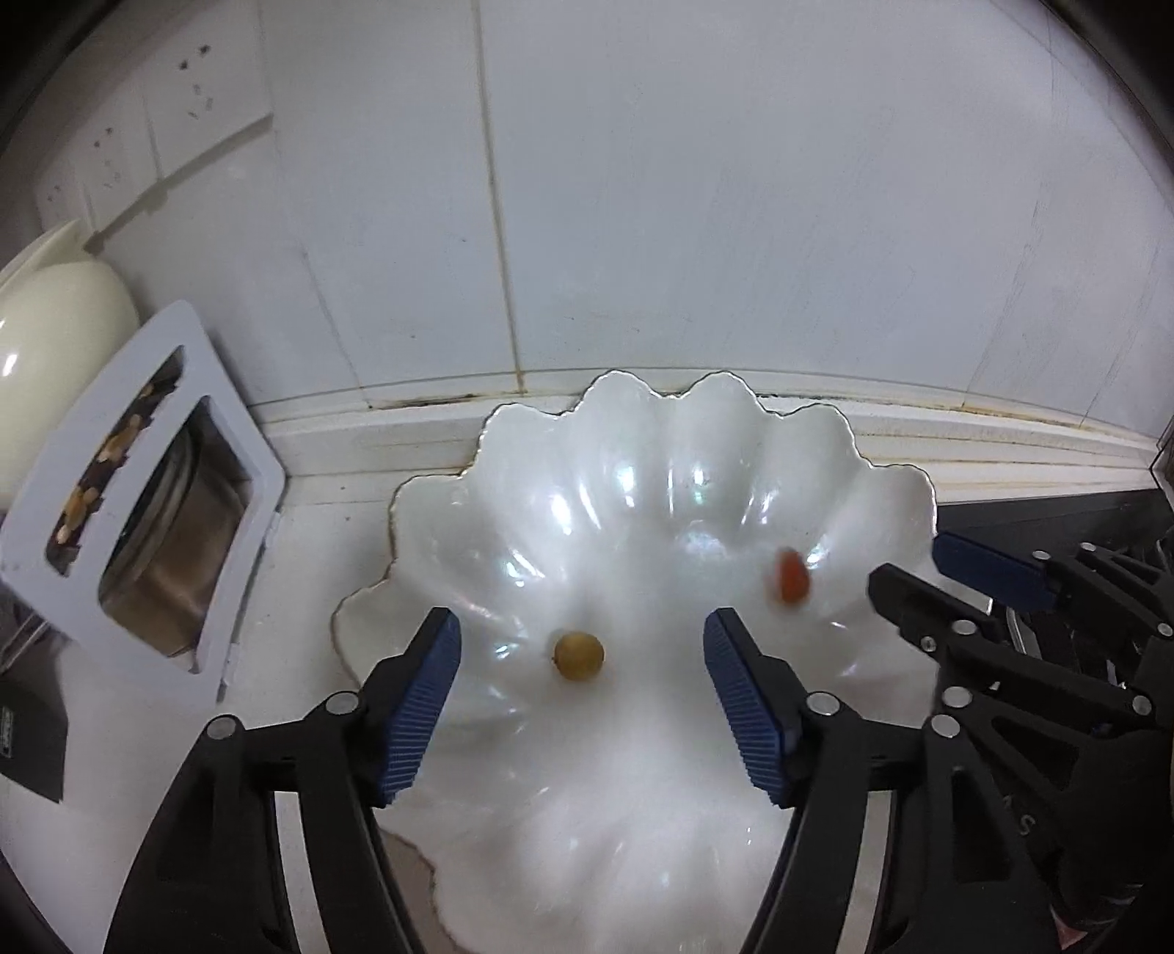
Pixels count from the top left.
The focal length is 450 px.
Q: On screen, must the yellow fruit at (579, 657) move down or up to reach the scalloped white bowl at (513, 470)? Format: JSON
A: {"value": "up"}
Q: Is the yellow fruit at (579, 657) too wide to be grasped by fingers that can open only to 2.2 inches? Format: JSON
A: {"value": false}
